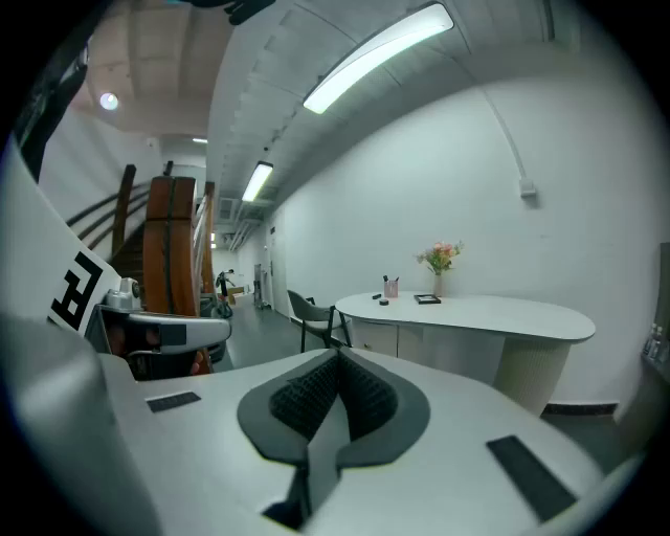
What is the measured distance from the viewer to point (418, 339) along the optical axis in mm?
686

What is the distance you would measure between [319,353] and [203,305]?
2097 mm

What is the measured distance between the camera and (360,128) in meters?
1.413

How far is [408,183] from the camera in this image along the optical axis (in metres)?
1.093

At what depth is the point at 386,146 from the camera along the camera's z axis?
119.9 cm

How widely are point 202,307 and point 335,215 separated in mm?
1876

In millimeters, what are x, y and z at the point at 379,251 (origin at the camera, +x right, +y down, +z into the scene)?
(364, -141, 1353)

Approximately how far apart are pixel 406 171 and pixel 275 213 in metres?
3.027

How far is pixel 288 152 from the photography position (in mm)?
2143

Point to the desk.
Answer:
(492, 313)

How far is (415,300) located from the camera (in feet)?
2.759

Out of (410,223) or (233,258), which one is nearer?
(410,223)

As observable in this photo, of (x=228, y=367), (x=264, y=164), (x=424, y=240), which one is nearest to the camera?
(x=424, y=240)

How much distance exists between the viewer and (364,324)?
760 millimetres

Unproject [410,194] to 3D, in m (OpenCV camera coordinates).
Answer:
(0.562, -0.567, 1.093)

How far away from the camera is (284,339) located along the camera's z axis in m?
2.218

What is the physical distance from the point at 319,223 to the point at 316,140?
1296mm
